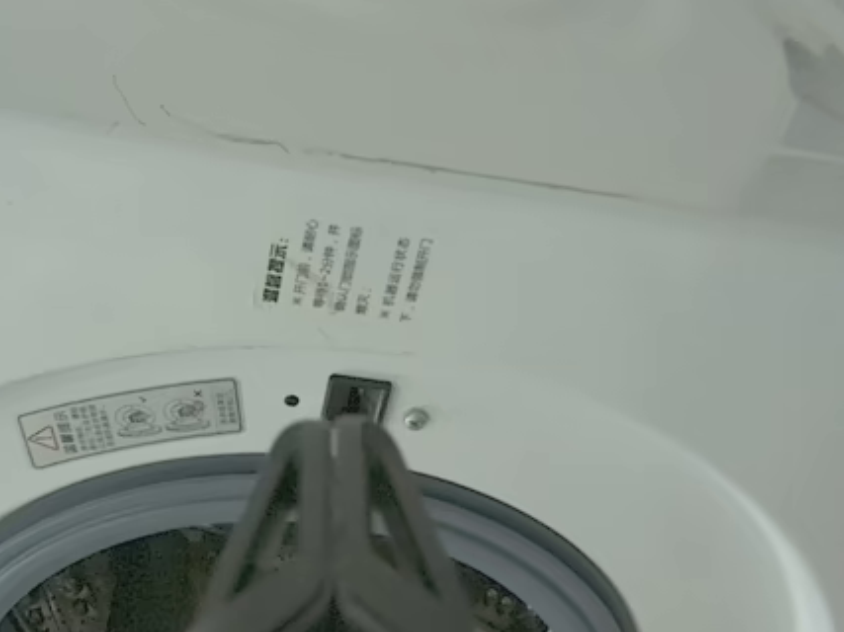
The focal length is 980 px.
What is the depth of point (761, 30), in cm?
46.1
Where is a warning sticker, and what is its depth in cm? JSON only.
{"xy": [174, 411], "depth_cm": 34.6}
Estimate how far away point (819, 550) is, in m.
0.36
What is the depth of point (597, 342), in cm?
30.3
